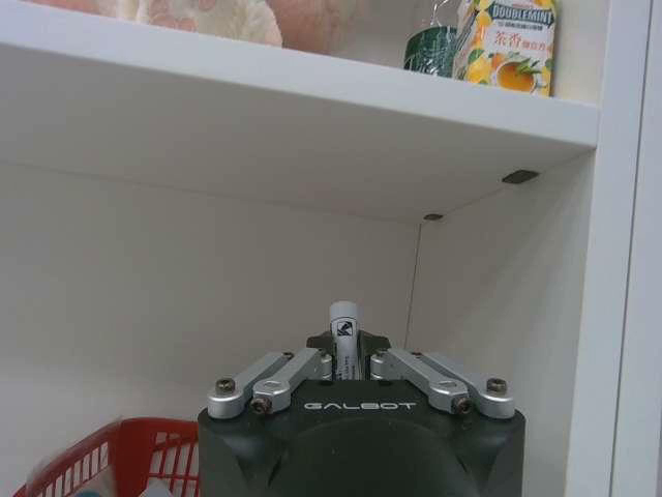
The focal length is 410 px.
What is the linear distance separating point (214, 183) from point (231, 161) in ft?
0.266

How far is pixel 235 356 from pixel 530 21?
0.336m

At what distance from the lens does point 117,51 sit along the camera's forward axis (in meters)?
0.152

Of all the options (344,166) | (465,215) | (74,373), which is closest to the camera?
(344,166)

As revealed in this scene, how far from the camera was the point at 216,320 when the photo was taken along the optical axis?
1.249 feet

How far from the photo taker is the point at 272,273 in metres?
0.388

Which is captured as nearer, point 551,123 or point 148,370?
point 551,123

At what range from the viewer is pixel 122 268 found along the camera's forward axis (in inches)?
14.87

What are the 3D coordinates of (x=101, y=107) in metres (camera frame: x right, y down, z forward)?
(-0.112, -0.072, 0.201)

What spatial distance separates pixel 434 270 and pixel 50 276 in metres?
0.349

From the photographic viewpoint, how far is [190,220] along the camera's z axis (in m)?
0.386

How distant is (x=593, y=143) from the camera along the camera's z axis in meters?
0.166

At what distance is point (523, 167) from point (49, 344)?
0.410 meters

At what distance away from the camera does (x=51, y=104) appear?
20.6 centimetres

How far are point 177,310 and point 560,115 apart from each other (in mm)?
337

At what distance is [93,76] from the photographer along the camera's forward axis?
6.59 inches

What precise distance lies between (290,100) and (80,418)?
35.9 cm

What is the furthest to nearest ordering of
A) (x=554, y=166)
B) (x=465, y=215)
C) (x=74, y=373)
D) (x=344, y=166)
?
(x=74, y=373)
(x=465, y=215)
(x=344, y=166)
(x=554, y=166)

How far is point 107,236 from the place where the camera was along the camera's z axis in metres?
0.379

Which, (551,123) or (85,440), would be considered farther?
(85,440)

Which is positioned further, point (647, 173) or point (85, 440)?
point (85, 440)

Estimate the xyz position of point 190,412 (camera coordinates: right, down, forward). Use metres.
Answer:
(-0.125, 0.149, 0.372)

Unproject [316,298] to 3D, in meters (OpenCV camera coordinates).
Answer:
(-0.010, 0.045, 0.389)
